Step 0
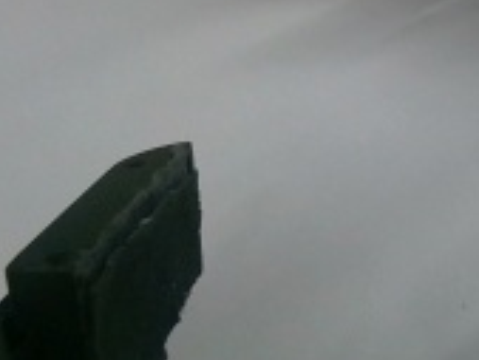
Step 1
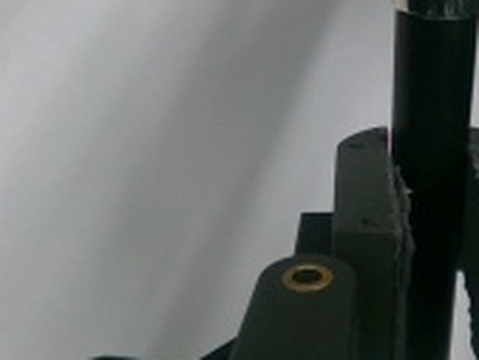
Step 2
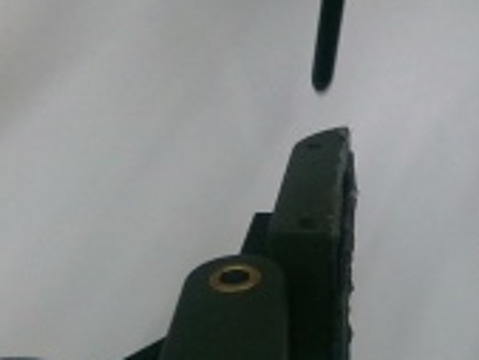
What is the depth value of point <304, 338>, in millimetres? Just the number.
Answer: 79
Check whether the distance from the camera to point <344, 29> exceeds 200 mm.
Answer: Yes
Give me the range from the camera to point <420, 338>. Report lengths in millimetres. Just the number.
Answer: 183
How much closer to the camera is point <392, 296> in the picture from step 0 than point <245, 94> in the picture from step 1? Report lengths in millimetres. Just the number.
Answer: 53
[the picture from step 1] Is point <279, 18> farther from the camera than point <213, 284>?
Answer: Yes
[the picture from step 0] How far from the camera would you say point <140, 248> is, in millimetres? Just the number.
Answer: 80
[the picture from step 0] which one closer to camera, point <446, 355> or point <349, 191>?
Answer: point <446, 355>
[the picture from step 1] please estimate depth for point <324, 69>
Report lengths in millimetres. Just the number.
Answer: 220
